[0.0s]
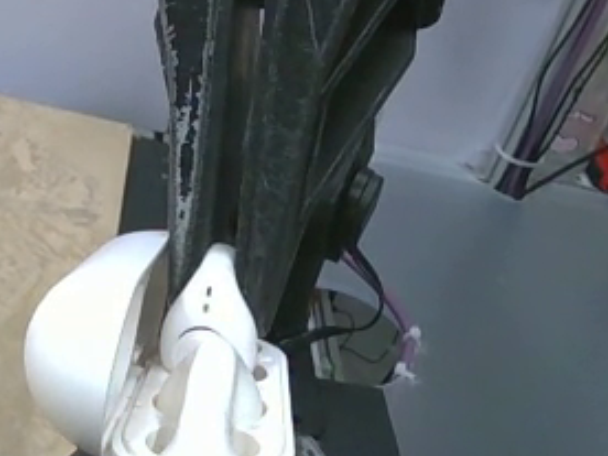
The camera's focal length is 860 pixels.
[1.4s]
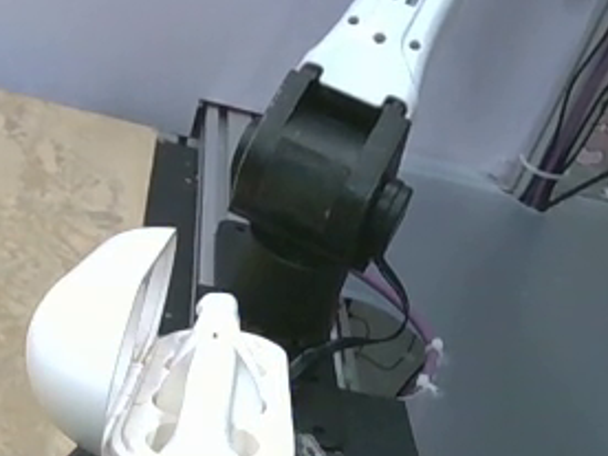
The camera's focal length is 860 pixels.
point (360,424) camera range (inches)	18
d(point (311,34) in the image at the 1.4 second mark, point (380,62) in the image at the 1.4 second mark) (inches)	12
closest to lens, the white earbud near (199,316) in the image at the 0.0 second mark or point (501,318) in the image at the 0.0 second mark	white earbud near (199,316) in the image at the 0.0 second mark
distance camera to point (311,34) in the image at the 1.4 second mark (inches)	28
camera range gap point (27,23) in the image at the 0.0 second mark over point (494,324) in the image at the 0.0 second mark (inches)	4
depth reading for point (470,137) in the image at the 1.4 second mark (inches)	31
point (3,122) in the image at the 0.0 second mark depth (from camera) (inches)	25
